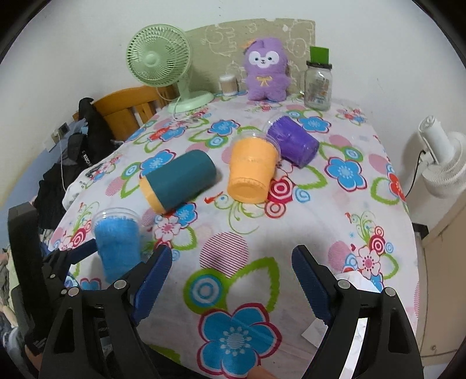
If you convert top-origin pixel y to y-up coordinates using y' = height - y, which has the larger y', the orange cup at pixel (256, 152) or the green fan?
the green fan

If the robot pushed the purple cup at pixel (298, 146) sideways toward the green fan, would it push to the right or left, as seen by the camera?
left

To centre the green fan in the photo, should the green fan be slid right or left, as seen from the camera?
right

Would a camera move just long enough to touch the green fan be too short to touch the orange cup at pixel (256, 152)?
no

